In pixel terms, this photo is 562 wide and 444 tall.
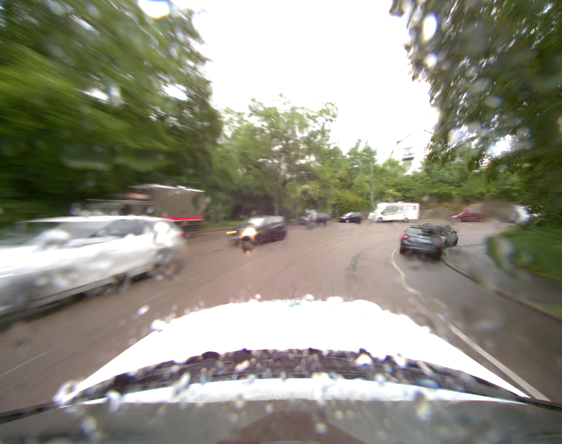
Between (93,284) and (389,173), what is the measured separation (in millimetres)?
47007

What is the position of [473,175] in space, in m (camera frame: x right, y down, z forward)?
(34.39, -8.06, 38.33)

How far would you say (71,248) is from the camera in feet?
12.1

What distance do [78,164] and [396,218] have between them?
108ft

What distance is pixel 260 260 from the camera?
736 cm

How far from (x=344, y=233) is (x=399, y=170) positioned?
3294 cm

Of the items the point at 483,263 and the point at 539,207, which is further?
the point at 539,207

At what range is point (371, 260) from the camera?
26.5ft

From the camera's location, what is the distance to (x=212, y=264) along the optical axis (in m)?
6.65

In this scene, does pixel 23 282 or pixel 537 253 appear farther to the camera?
pixel 537 253

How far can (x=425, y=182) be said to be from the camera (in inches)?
1500

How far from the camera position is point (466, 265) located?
7.62 meters

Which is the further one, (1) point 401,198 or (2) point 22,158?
(1) point 401,198

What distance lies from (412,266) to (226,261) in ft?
21.3

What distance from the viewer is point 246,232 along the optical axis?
1097cm

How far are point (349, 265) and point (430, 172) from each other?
43.0m

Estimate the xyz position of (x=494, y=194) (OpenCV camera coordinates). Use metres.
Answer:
(36.37, -4.57, 36.53)

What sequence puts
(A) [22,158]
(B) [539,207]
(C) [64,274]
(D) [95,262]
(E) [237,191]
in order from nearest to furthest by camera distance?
(C) [64,274] < (D) [95,262] < (A) [22,158] < (B) [539,207] < (E) [237,191]

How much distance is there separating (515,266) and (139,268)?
11518 mm

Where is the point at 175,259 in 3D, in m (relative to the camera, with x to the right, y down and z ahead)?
(-3.16, 1.09, 6.05)

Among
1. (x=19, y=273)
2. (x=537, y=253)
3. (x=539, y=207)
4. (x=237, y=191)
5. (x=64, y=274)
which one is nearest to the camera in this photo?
(x=19, y=273)

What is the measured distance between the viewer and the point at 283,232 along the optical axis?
1308 cm

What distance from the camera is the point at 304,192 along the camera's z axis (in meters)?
32.7
